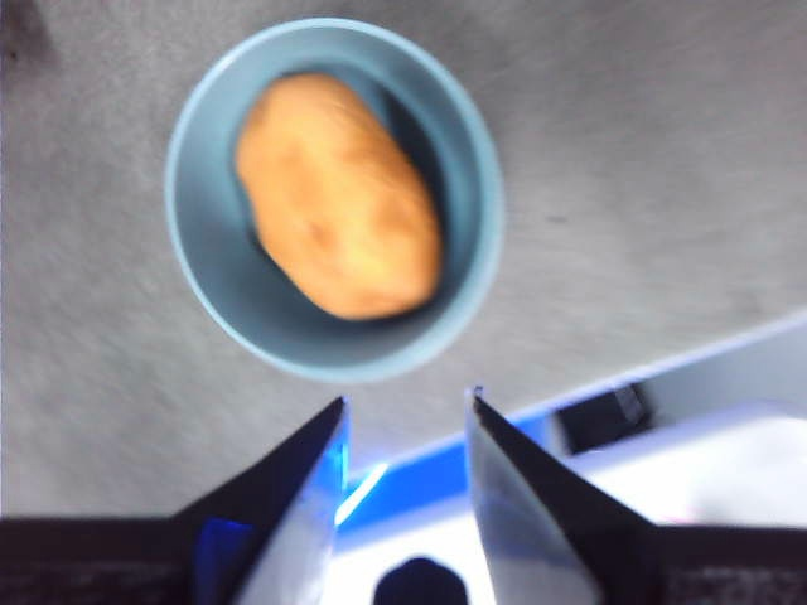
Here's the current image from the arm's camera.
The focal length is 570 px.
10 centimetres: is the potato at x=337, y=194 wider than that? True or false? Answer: false
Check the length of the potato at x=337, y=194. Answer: 9.8 centimetres
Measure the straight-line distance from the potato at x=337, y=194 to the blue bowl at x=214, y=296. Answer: 6.9 centimetres
